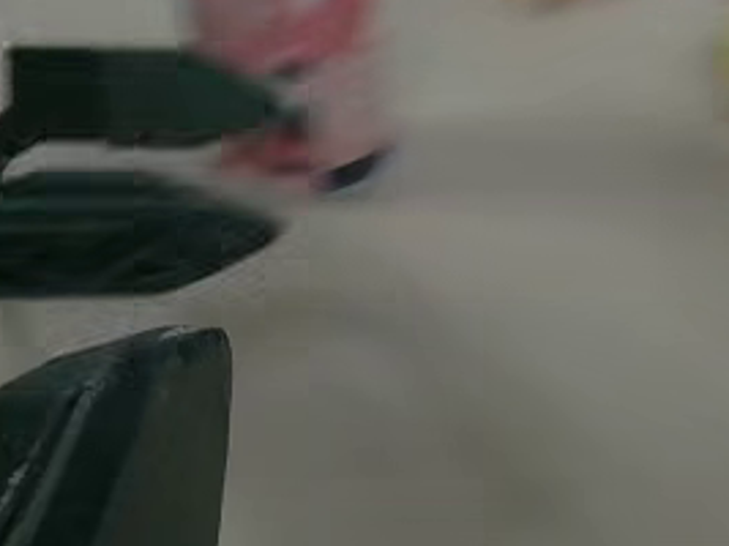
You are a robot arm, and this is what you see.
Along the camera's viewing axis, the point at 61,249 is 24.2 cm out.
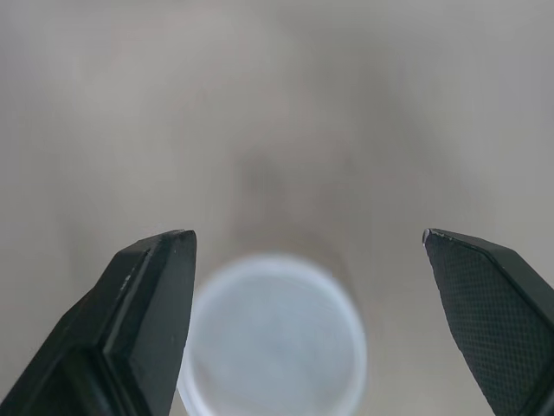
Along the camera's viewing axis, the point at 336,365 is 12.3 cm out.
